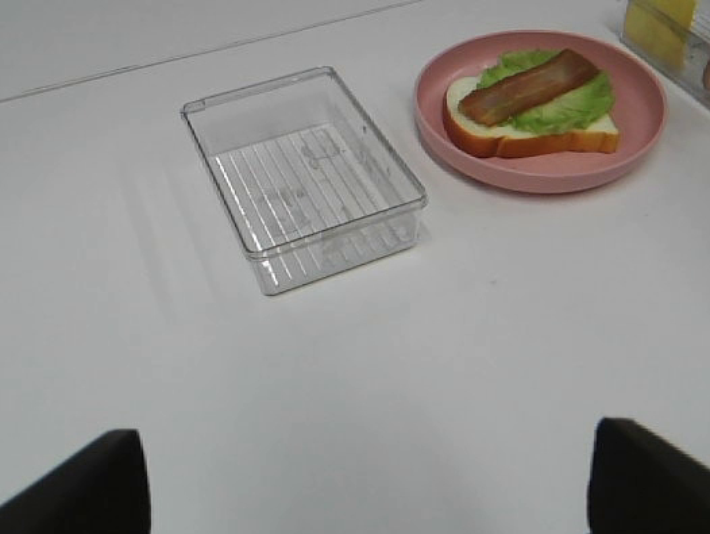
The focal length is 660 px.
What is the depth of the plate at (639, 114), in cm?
53.6
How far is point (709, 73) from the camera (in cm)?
58.1
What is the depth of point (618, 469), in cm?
10.9
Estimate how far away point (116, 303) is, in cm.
46.8
